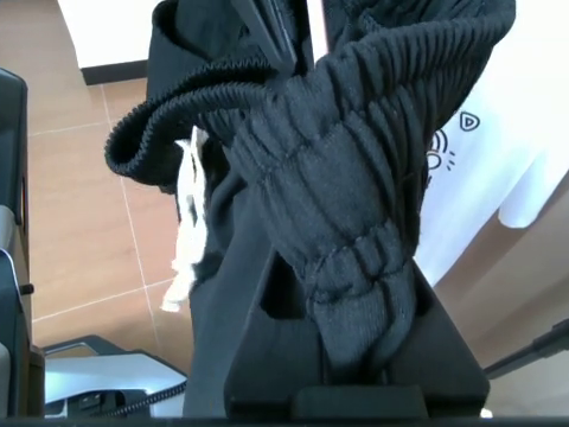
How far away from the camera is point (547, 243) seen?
29.43 inches

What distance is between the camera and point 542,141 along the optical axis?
0.603 metres

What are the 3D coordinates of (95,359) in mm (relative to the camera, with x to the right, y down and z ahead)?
(-438, 340, 900)

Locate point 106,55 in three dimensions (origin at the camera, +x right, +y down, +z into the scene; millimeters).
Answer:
(-815, -724, 1777)

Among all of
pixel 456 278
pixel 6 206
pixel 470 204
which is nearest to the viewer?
pixel 6 206

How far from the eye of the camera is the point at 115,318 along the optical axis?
47.67 inches

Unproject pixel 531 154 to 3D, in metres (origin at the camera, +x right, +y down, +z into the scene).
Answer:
(0.421, -0.100, 0.628)

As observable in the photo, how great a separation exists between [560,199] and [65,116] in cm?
178.5

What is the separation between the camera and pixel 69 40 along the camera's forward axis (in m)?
1.967

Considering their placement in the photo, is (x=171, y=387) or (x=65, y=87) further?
(x=65, y=87)

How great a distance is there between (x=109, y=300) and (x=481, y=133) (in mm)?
1157

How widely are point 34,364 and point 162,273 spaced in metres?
0.965

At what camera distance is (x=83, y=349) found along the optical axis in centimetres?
93.7

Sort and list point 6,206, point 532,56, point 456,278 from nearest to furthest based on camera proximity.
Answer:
point 6,206 → point 532,56 → point 456,278

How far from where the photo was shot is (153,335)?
119.8 cm

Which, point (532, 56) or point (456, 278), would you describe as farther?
point (456, 278)

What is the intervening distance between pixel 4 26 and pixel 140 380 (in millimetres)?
2023

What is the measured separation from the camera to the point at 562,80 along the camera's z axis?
0.521m

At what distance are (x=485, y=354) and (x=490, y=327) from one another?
0.254 feet

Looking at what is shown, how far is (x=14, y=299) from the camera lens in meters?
0.350

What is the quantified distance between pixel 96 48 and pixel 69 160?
0.578 meters

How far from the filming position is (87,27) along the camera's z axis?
5.506ft

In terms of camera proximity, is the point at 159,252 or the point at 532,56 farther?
the point at 159,252
